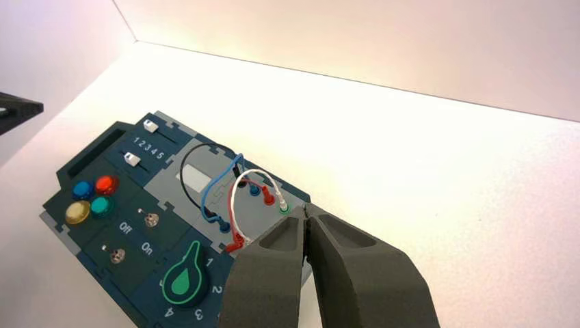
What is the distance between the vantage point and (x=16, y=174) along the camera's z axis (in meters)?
0.56

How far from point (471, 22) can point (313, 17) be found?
233 millimetres

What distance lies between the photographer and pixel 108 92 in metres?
0.65

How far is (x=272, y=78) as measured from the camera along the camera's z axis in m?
0.59

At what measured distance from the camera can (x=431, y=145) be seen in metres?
0.45

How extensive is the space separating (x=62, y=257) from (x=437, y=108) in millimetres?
649

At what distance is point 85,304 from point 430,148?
1.809ft

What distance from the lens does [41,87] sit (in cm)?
59.6

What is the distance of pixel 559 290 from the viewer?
327 mm

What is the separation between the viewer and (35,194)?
1.708 ft

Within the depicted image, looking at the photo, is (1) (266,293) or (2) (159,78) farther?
(2) (159,78)

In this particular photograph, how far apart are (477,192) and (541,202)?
0.07 meters

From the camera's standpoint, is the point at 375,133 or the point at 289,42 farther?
the point at 289,42

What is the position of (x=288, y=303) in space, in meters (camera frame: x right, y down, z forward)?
(0.001, 0.033, 0.069)

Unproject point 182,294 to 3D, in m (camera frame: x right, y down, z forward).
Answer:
(-0.102, 0.127, 0.284)

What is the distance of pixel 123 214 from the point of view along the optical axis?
1.207 feet

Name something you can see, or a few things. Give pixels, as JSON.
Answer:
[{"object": "white wire", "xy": [233, 207]}]

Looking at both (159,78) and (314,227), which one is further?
(159,78)
